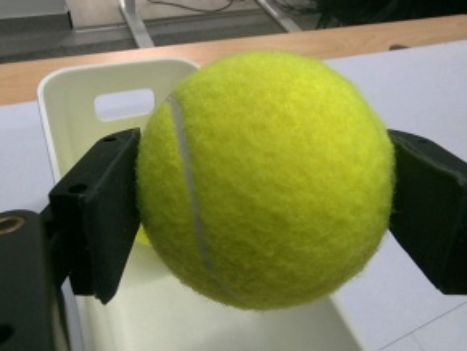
Q1. Width across the bright yellow-green tennis ball at [264, 163], please. A rough figure will do.
A1. Approximately 2 in.

